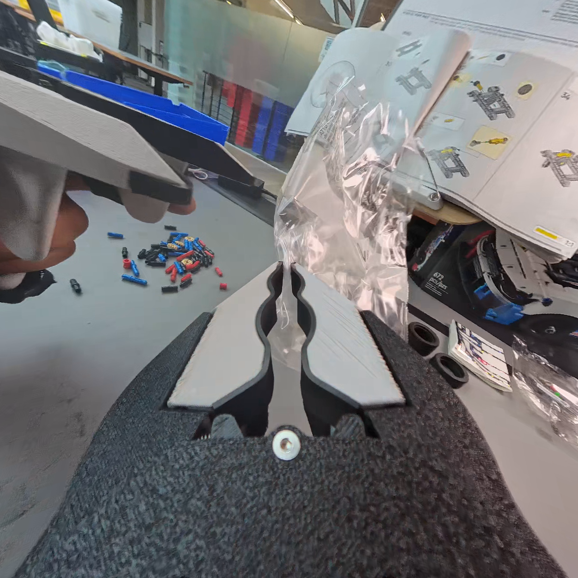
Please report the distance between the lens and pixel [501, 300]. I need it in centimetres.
41.4 centimetres.
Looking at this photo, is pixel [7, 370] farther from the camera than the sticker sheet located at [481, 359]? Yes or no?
No.
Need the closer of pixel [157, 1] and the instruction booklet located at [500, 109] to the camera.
The instruction booklet located at [500, 109].
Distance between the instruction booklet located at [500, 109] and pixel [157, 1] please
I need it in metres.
7.692 metres.
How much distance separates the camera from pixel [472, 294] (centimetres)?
43.9 centimetres.
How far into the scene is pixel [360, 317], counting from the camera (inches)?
3.7 inches.
